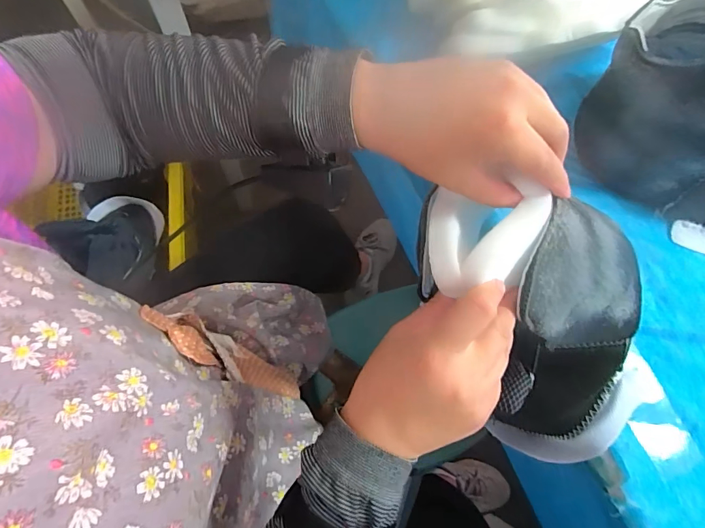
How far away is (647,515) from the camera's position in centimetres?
33.7

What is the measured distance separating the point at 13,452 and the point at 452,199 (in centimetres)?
29.7

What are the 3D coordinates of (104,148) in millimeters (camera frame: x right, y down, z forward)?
(-189, -88, 319)

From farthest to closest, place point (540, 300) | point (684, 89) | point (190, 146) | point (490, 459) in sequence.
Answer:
point (490, 459) → point (684, 89) → point (190, 146) → point (540, 300)

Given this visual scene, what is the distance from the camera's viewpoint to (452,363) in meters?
0.237

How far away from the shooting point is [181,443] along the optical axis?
0.928 feet

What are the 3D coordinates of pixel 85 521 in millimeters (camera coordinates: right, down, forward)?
(-133, 129, 208)

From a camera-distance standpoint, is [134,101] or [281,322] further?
[281,322]

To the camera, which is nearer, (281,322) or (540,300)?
(540,300)

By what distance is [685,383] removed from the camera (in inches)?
14.83

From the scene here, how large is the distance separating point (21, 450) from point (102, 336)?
0.273ft

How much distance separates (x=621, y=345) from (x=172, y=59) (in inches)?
15.92

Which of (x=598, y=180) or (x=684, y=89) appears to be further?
(x=598, y=180)

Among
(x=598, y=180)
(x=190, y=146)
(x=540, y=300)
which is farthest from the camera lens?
(x=598, y=180)

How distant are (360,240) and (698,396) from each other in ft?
2.631

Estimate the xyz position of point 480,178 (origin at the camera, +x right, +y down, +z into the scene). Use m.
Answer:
(0.082, -0.055, 0.267)

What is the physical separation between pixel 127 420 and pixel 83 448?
0.034 meters

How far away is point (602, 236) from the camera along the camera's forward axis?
0.301 metres

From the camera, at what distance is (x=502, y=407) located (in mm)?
275

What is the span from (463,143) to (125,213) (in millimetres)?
837

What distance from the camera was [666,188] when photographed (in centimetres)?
41.1

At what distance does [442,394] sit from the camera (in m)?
0.240

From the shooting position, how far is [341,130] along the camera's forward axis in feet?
0.871
